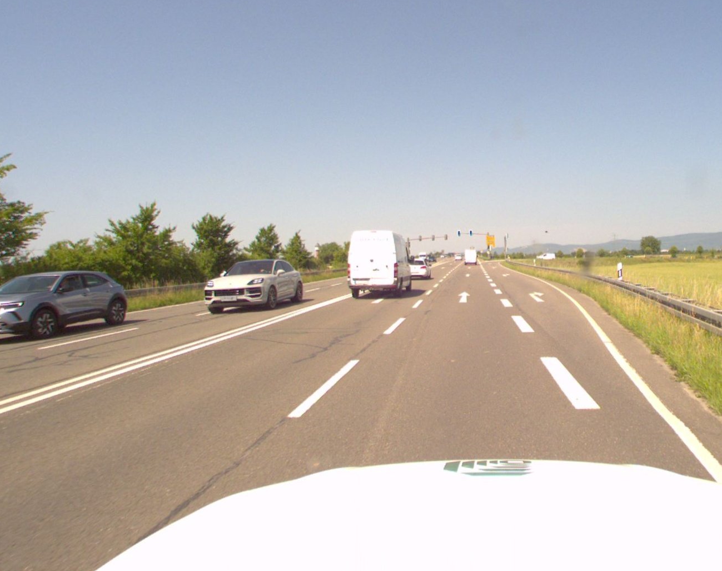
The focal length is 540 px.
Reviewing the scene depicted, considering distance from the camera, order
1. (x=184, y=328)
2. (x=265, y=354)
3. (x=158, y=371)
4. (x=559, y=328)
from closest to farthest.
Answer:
(x=158, y=371) < (x=265, y=354) < (x=559, y=328) < (x=184, y=328)

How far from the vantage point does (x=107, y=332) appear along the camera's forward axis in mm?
14694

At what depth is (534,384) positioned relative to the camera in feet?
20.3

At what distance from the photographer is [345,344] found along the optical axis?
32.7 ft

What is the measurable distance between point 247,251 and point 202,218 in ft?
31.6

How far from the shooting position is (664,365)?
6.84 m

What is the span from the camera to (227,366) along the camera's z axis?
8515 millimetres

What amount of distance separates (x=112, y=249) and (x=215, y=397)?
28.5 m

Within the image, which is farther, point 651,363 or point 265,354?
point 265,354

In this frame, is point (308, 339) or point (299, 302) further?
point (299, 302)

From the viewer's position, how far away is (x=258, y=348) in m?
9.96

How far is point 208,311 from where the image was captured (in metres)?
19.8

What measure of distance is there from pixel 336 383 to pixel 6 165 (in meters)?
24.3

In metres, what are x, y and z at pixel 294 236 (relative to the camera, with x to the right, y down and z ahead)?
(-6.86, -5.56, 64.19)

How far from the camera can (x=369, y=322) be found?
13.2m

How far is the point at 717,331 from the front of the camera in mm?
6444

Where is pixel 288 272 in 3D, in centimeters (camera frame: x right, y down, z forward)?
(-231, -50, 2011)

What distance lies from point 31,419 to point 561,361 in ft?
20.1

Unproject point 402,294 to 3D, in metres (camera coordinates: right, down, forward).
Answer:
(1.90, 0.37, 22.86)

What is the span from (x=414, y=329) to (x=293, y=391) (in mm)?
5386

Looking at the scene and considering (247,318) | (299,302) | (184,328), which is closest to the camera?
(184,328)

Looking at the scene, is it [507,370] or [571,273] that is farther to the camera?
[571,273]

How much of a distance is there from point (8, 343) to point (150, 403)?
9130mm
